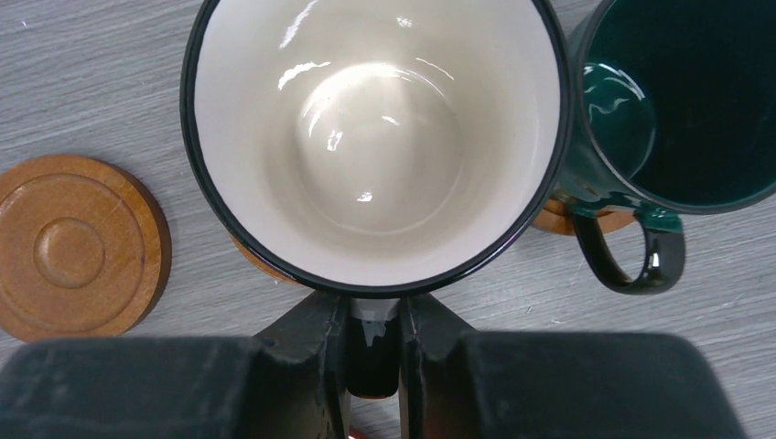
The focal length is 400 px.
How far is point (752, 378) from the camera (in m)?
0.231
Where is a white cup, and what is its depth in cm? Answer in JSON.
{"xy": [372, 110], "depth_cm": 11.8}
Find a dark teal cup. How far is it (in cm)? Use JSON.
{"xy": [672, 153], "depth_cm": 19.3}
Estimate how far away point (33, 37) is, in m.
0.224
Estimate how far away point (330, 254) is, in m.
0.099
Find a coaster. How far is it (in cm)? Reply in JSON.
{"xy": [84, 232], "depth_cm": 22.1}
